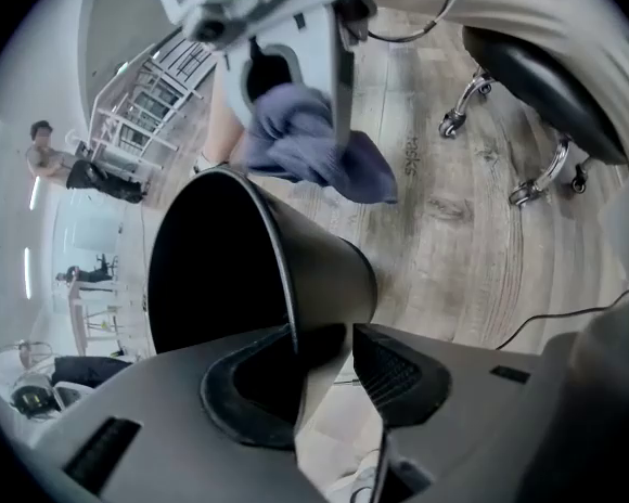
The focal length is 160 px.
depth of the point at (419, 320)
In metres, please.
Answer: 0.234 m or so.
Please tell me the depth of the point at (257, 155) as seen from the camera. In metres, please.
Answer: It's 0.101 m away.
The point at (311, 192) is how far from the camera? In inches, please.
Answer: 14.2 in, roughly.
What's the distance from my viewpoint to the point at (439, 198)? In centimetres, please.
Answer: Roughly 24.0 cm from the viewpoint.
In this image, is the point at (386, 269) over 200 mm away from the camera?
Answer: yes
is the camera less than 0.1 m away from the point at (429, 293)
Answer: no
